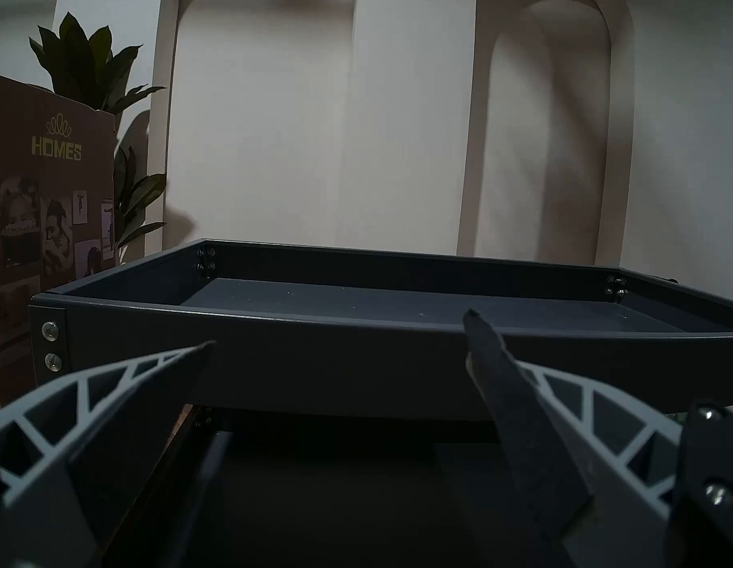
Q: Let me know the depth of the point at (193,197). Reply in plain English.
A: The photo places the point at (193,197) at a depth of 166.6 cm.
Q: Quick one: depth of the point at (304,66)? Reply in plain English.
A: The distance between the lens and the point at (304,66) is 160.0 cm.
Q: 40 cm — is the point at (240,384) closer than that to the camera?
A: yes
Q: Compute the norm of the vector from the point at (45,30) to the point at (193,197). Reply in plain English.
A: The distance from the point at (45,30) to the point at (193,197) is 85.9 cm.
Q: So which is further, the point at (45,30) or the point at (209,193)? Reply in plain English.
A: Of the point at (45,30) and the point at (209,193), the more remote from the camera is the point at (209,193).
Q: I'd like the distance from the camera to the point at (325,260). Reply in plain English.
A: Measured from the camera, the point at (325,260) is 56.4 cm away.
